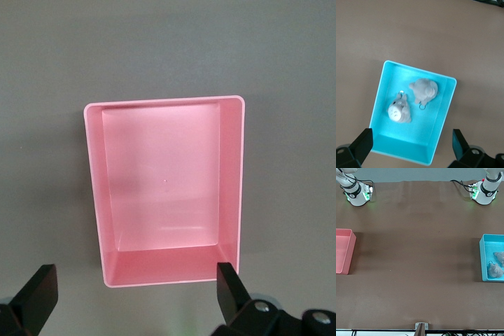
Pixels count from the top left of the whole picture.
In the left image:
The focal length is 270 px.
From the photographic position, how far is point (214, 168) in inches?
21.15

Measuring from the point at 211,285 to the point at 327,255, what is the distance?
266 millimetres

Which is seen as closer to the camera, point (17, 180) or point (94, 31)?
point (94, 31)

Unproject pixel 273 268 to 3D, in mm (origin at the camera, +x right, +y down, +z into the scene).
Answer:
(234, 224, 611)

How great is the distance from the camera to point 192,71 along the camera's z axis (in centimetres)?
48.6

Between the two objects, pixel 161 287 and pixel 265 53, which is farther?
pixel 161 287

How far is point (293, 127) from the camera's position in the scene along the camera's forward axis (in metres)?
0.529

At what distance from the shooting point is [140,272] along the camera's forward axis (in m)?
0.509

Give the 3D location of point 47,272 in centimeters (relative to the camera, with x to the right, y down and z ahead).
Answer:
(-6.2, 5.3, 13.5)

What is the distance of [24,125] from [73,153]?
101 millimetres

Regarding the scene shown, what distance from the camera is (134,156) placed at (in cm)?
51.8

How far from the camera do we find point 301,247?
602mm

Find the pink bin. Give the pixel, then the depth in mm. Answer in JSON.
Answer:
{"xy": [167, 266], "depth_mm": 524}

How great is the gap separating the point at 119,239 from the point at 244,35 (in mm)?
457

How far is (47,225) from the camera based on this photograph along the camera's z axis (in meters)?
0.541

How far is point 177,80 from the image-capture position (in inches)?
19.22

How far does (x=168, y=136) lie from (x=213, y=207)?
17.4 centimetres

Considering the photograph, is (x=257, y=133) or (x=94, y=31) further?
(x=257, y=133)
